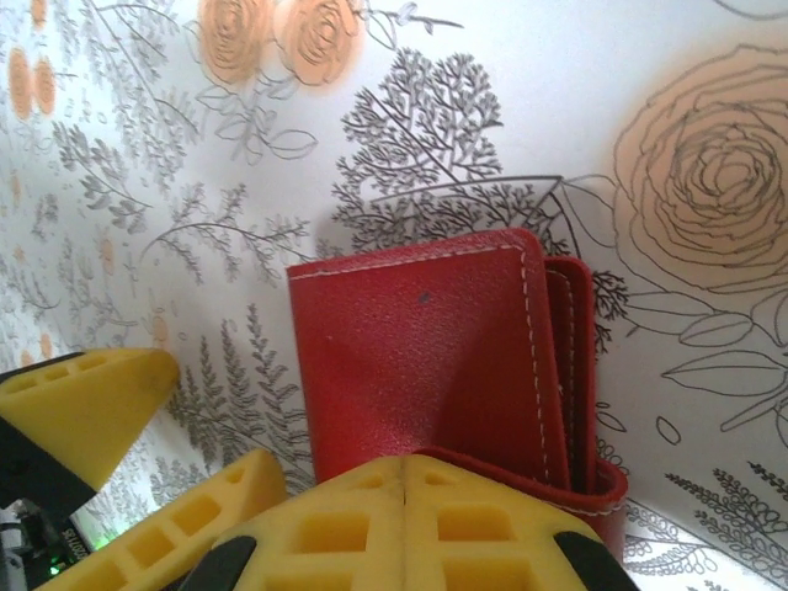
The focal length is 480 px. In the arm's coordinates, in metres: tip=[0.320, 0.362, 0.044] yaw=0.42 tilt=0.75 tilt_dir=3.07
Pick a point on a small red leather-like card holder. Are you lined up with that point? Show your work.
Small red leather-like card holder: at (431, 353)
Spot straight below the gripper: (429, 462)
Error right in the image ≈ 0.002 m
Error up in the image ≈ 0.023 m
Image right, in the arm's axes = (cos(yaw), sin(yaw)) = (cos(0.42), sin(0.42)) = (0.913, 0.408)
Image up, in the arm's axes = (-sin(yaw), cos(yaw)) = (-0.408, 0.913)
Move = error right * image right + error up * image up = 0.002 * (0.913, 0.408) + 0.023 * (-0.408, 0.913) = (-0.008, 0.022) m
New position = tip + move = (0.320, 0.362) + (-0.008, 0.022) = (0.312, 0.384) m
Distance to move = sqrt((-0.008)^2 + 0.022^2) = 0.023 m
Lined up (within 0.02 m)? 0.023 >= 0.02, so no
